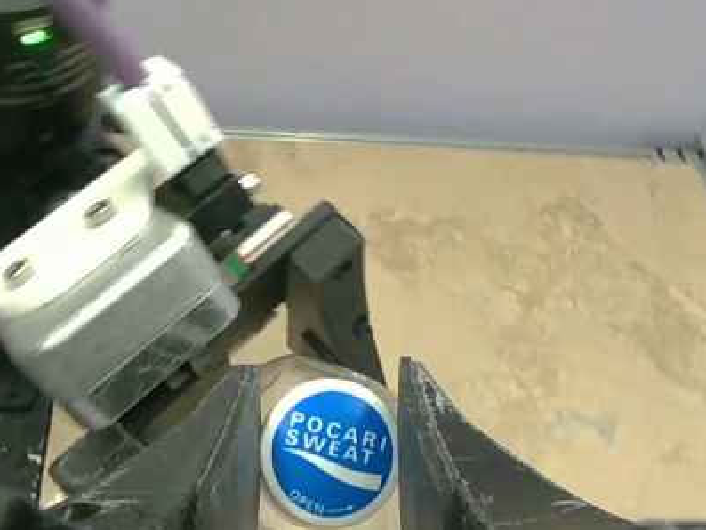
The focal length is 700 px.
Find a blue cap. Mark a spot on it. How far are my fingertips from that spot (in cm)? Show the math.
Where the fingertips would meet: at (331, 377), depth ≈ 14.9 cm
Blue cap: at (329, 447), depth ≈ 11.6 cm
Ahead = object depth - fingertip depth = 11.6 - 14.9 = -3.3 cm
Right of the fingertips ≈ 0.0 cm
Down from the fingertips ≈ 0.8 cm
Total distance = √(ahead² + right² + down²) = √((-3.3)² + 0.0² + 0.8²) = 3.4 cm
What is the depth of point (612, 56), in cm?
79.3
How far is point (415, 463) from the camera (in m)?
0.090
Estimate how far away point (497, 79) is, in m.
0.803
